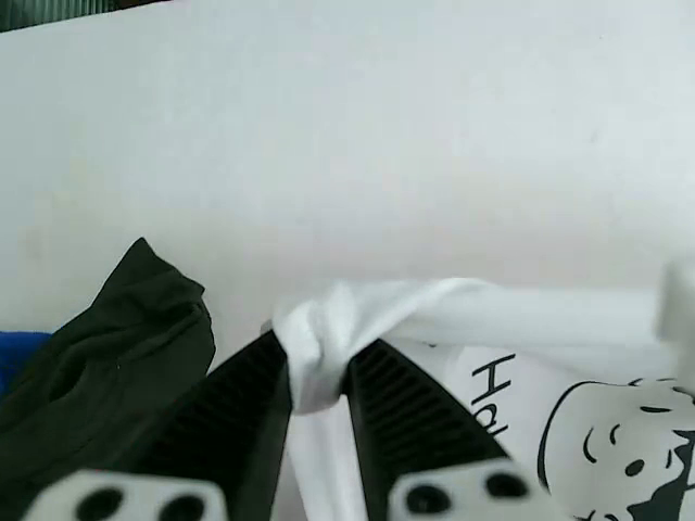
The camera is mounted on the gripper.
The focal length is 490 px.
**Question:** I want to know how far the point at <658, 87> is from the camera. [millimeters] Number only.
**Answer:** 303

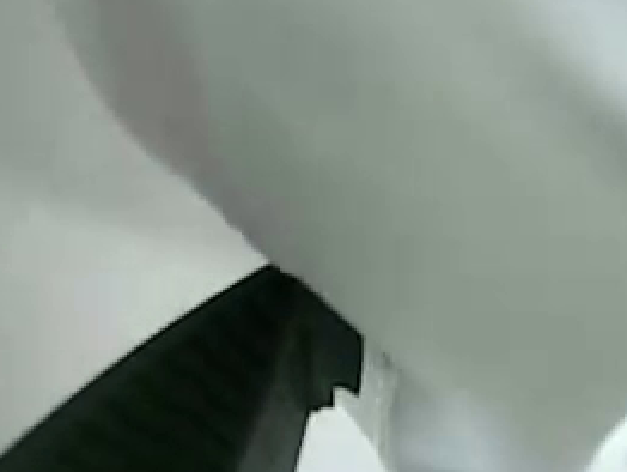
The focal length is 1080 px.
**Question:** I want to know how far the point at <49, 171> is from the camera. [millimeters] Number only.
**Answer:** 138

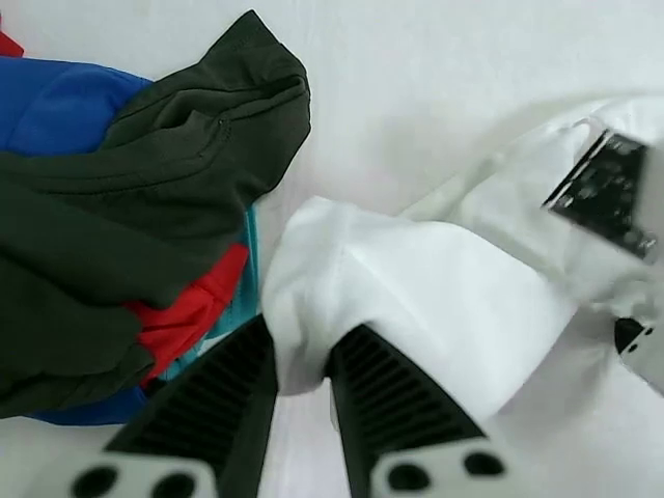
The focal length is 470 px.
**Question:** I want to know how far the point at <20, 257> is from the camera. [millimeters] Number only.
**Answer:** 171

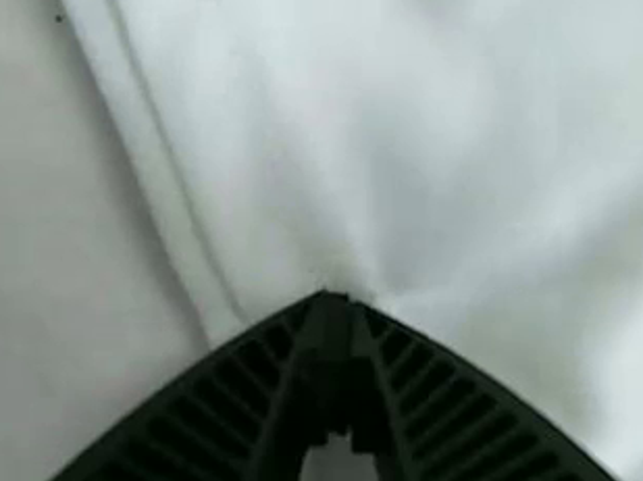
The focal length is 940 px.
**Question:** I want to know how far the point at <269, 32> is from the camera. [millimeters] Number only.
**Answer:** 121

